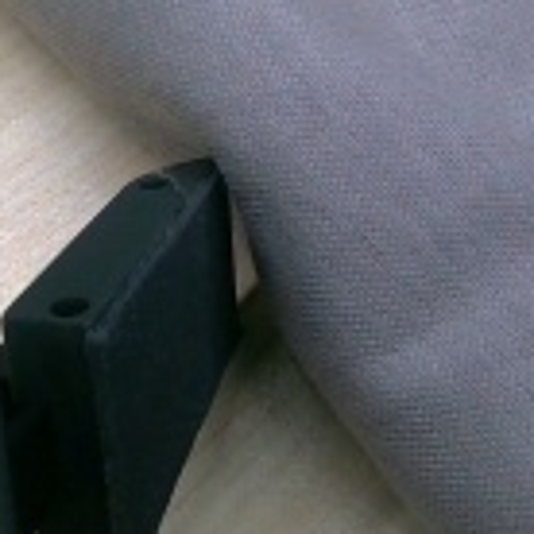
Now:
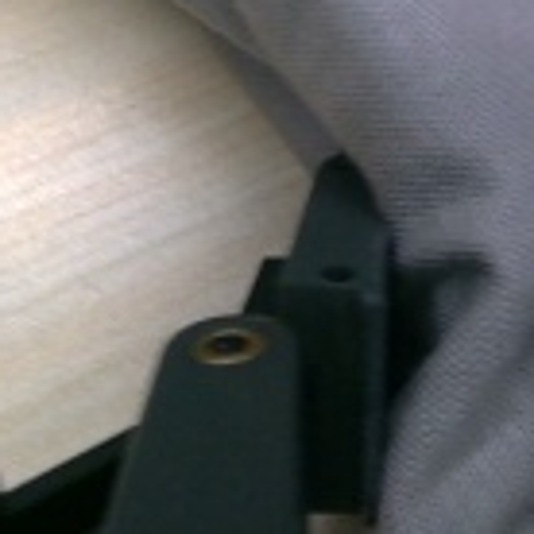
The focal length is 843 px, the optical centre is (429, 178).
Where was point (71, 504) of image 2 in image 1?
on the gripper
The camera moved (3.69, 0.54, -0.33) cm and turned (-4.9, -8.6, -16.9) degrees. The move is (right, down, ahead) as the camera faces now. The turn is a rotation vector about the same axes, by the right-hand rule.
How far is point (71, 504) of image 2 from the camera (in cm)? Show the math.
Match in image 1: it moves with the camera, so can't triangulate
Depth by eye ≈ 6.3 cm
